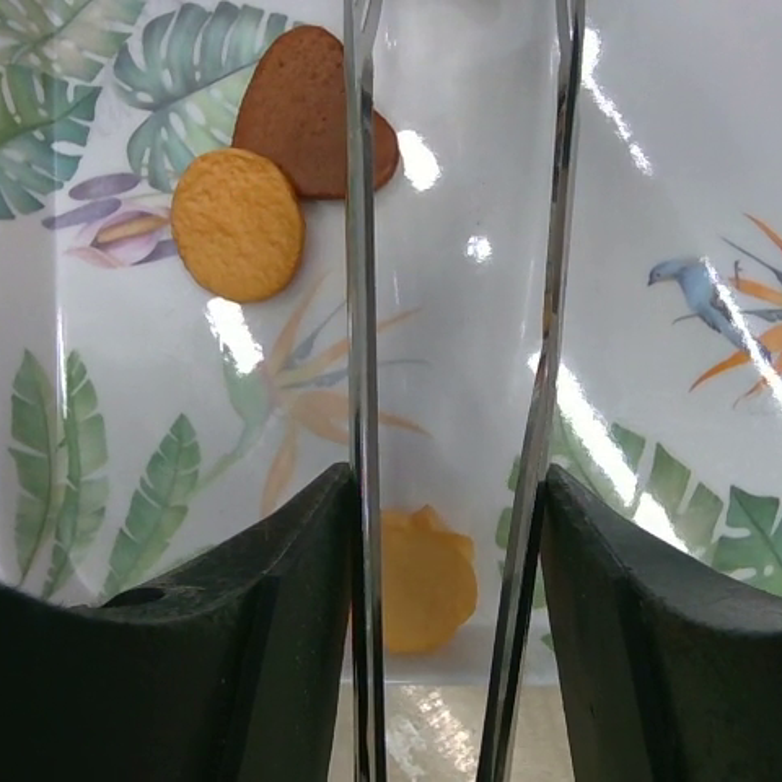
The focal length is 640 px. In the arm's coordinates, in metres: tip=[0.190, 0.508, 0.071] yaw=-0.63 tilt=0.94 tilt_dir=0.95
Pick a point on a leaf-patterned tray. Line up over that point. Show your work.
Leaf-patterned tray: pixel (761, 383)
Where the gripper would land: (451, 469)
Offset right in the picture ≈ 0.094 m
Offset up in the picture ≈ 0.026 m
Picture right, in the arm's axes = (cos(yaw), sin(yaw)) = (cos(-0.63), sin(-0.63)) = (0.808, -0.589)
Picture up, in the arm's axes = (-sin(yaw), cos(yaw)) = (0.589, 0.808)
Move = offset right × picture right + offset up × picture up = 0.094 × (0.808, -0.589) + 0.026 × (0.589, 0.808) = (0.091, -0.034) m
New position = tip + move = (0.190, 0.508) + (0.091, -0.034) = (0.281, 0.474) m
Distance to move = √(0.091² + (-0.034)²) = 0.097 m
Lined up already (within 0.02 m)? 0.097 ≥ 0.02, so no
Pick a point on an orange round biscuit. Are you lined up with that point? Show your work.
Orange round biscuit: pixel (237, 219)
Where the gripper would land: (451, 469)
Offset right in the picture ≈ -0.062 m
Offset up in the picture ≈ 0.073 m
Picture right, in the arm's axes = (cos(yaw), sin(yaw)) = (cos(-0.63), sin(-0.63)) = (0.808, -0.589)
Picture up, in the arm's axes = (-sin(yaw), cos(yaw)) = (0.589, 0.808)
Move = offset right × picture right + offset up × picture up = -0.062 × (0.808, -0.589) + 0.073 × (0.589, 0.808) = (-0.007, 0.096) m
New position = tip + move = (0.190, 0.508) + (-0.007, 0.096) = (0.183, 0.604) m
Distance to move = √((-0.007)² + 0.096²) = 0.096 m
Lined up (within 0.02 m)? 0.096 ≥ 0.02, so no
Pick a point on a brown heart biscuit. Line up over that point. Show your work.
Brown heart biscuit: pixel (290, 121)
Where the gripper would land: (451, 469)
Offset right in the picture ≈ -0.047 m
Offset up in the picture ≈ 0.100 m
Picture right, in the arm's axes = (cos(yaw), sin(yaw)) = (cos(-0.63), sin(-0.63)) = (0.808, -0.589)
Picture up, in the arm's axes = (-sin(yaw), cos(yaw)) = (0.589, 0.808)
Move = offset right × picture right + offset up × picture up = -0.047 × (0.808, -0.589) + 0.100 × (0.589, 0.808) = (0.021, 0.108) m
New position = tip + move = (0.190, 0.508) + (0.021, 0.108) = (0.211, 0.616) m
Distance to move = √(0.021² + 0.108²) = 0.110 m
Lined up already (within 0.02 m)? 0.110 ≥ 0.02, so no
